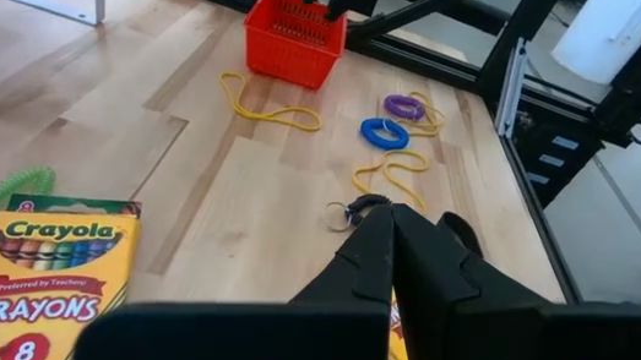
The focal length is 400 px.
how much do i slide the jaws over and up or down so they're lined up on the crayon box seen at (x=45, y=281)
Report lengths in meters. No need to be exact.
0.17 to the left and 0.08 down
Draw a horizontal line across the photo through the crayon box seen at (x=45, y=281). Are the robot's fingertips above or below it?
above
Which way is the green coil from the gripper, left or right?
left
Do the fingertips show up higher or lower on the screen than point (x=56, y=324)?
higher
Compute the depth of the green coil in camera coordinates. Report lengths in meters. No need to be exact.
0.26
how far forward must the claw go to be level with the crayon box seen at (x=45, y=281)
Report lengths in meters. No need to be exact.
0.07
